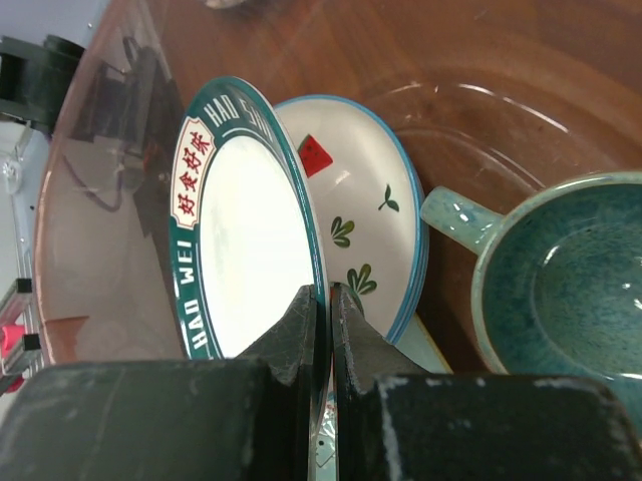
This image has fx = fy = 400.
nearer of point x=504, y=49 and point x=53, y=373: Point x=53, y=373.
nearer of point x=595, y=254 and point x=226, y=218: Point x=595, y=254.
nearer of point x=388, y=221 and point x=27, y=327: Point x=388, y=221.
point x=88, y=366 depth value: 0.034 m.
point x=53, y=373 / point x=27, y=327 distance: 0.880 m.
